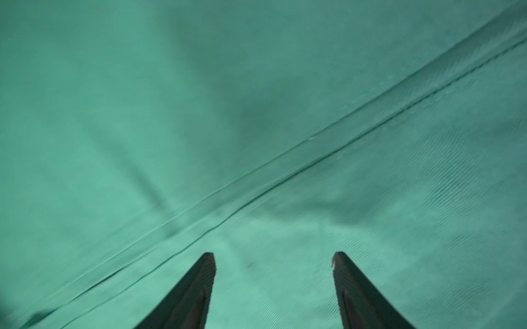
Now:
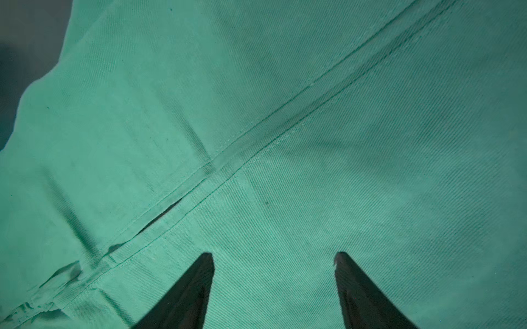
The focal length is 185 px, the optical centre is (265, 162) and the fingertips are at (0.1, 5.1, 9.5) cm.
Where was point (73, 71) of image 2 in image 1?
out of view
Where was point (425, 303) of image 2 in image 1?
out of view
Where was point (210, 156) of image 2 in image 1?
[174, 212]
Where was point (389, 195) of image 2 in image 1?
[392, 258]
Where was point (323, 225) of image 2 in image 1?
[316, 286]
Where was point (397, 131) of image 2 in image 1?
[406, 193]
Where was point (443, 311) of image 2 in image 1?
out of view
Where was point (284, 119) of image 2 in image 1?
[274, 174]
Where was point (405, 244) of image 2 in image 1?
[404, 305]
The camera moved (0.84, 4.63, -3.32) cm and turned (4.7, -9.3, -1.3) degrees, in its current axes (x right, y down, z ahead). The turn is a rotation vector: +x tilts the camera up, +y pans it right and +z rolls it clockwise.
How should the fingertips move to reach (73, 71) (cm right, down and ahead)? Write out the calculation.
In image 1: out of view, so can't triangulate
Depth by eye ≈ 18.8 cm
Right of the camera ≈ -19.6 cm
Down from the camera ≈ -8.6 cm
Offset = (right, down, depth) − fingertips = (-19.6, -8.6, 18.8) − (0.1, 5.1, 9.5) = (-19.7, -13.7, 9.3) cm
Between the fingers? no
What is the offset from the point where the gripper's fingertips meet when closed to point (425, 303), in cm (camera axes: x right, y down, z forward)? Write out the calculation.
In image 1: out of view, so can't triangulate
Depth by eye ≈ 14.0 cm
Right of the camera ≈ 12.1 cm
Down from the camera ≈ 10.1 cm
Offset = (right, down, depth) − fingertips = (12.1, 10.1, 14.0) − (0.1, 5.1, 9.5) = (12.0, 5.0, 4.5) cm
Between the fingers? no
